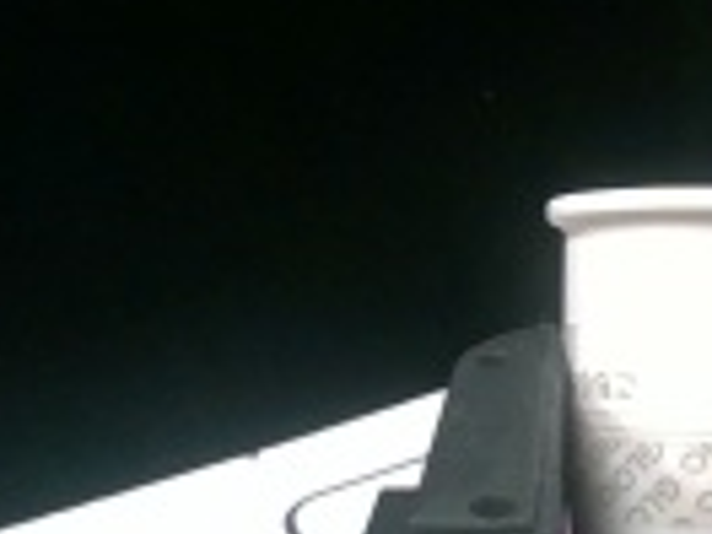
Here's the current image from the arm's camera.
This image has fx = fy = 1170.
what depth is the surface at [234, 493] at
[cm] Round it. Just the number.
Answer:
41
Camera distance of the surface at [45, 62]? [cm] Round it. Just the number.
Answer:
86
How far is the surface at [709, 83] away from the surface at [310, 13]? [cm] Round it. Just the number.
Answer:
41
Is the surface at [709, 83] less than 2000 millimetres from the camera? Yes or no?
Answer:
Yes
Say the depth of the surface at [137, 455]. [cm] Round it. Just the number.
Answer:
96
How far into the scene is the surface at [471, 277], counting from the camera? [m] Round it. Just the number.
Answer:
1.05
